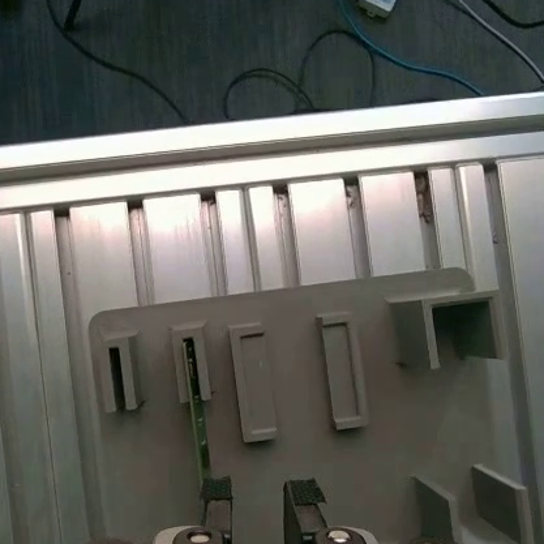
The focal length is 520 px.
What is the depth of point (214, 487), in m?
0.145
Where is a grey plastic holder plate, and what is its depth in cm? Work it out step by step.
Location: (316, 397)
Edges: (106, 469), (491, 422)
Size in the image = sqrt((491 - 106)**2 + (469 - 422)**2) = 388 px
Real size ~ 20.7 cm
Depth = focal length * real size / size in the image = 520 * 20.7 / 388 = 27.7 cm
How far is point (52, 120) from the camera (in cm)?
110.7
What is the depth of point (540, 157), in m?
0.290
